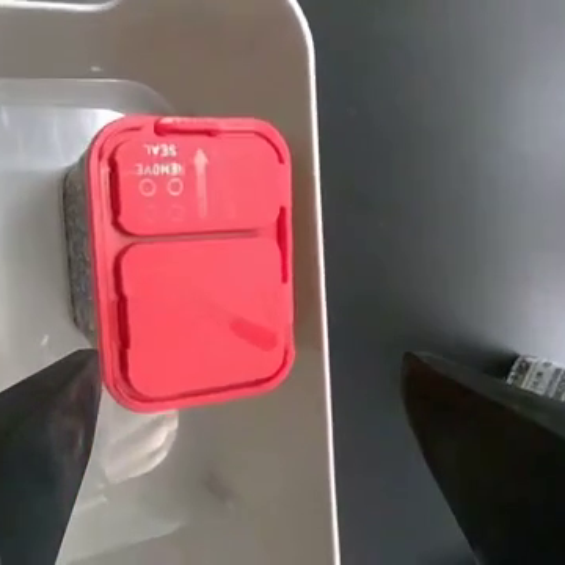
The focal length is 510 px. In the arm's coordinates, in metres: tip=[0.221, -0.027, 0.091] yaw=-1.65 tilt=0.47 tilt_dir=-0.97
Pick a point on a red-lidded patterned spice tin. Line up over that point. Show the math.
Red-lidded patterned spice tin: pixel (192, 259)
Spot straight below the gripper: (238, 360)
Offset right in the image ≈ -0.012 m
Offset up in the image ≈ 0.024 m
Image right, in the arm's axes = (cos(yaw), sin(yaw)) = (cos(-1.65), sin(-1.65)) = (-0.079, -0.997)
Image up, in the arm's axes = (-sin(yaw), cos(yaw)) = (0.997, -0.079)
Move = offset right × image right + offset up × image up = -0.012 × (-0.079, -0.997) + 0.024 × (0.997, -0.079) = (0.025, 0.010) m
Goal = tip + move = (0.221, -0.027) + (0.025, 0.010) = (0.246, -0.017) m
Length of the move = √(0.025² + 0.010²) = 0.027 m
Lined up to begin with (within 0.02 m)? 0.027 ≥ 0.02, so no
